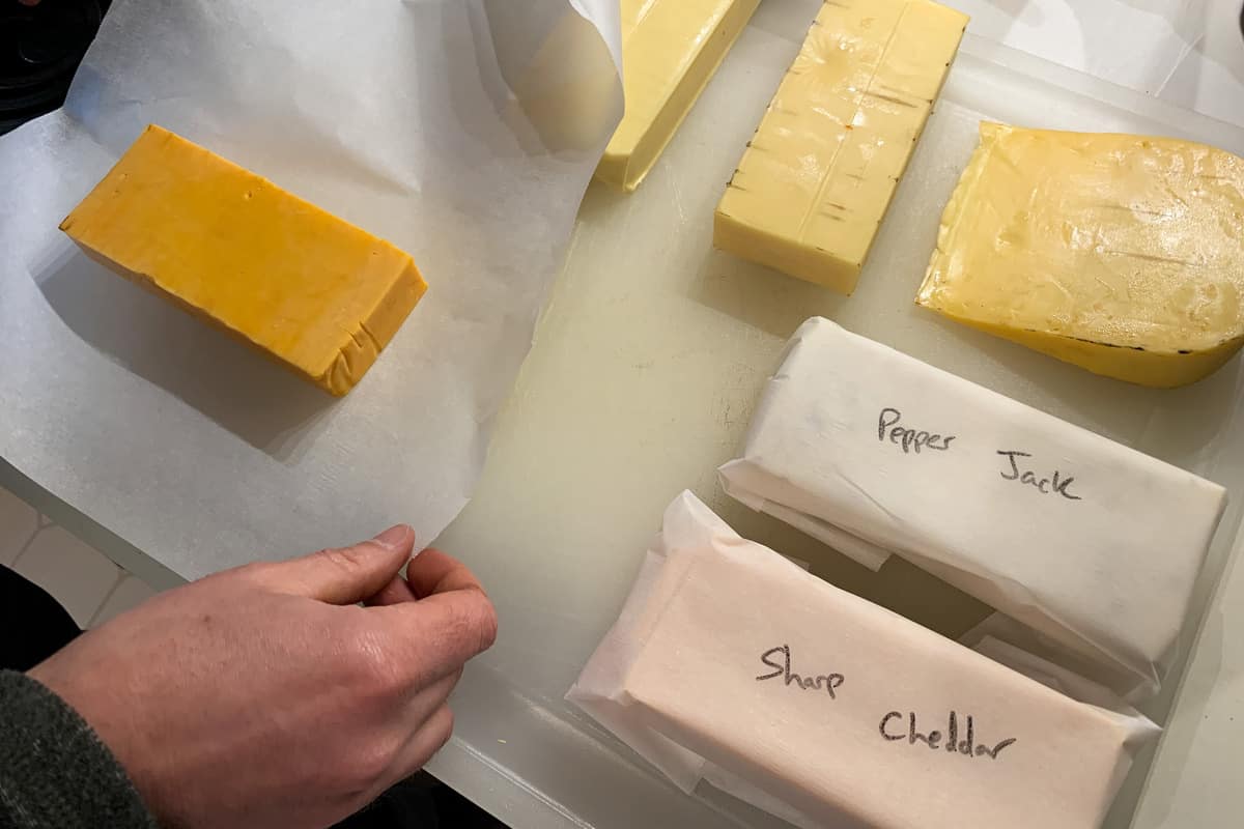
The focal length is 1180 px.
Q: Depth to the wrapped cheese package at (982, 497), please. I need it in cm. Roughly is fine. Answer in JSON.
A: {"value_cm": 40}
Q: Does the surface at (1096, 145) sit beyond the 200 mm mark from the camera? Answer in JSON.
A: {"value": true}
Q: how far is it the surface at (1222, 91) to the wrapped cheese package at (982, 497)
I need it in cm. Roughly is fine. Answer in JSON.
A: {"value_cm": 24}
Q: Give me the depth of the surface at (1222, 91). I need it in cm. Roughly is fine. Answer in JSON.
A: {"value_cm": 51}
